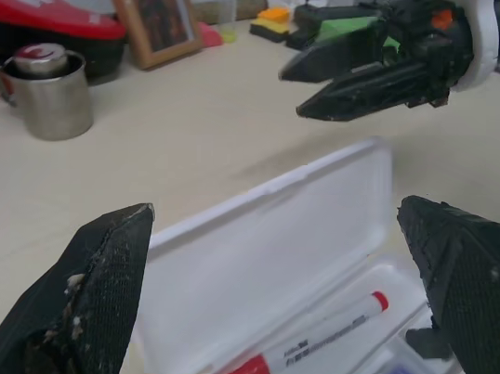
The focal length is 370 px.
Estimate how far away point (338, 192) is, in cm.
24.4
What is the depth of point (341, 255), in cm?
26.4
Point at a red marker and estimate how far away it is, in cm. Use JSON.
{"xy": [295, 351], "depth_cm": 22.4}
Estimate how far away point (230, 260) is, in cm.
20.4
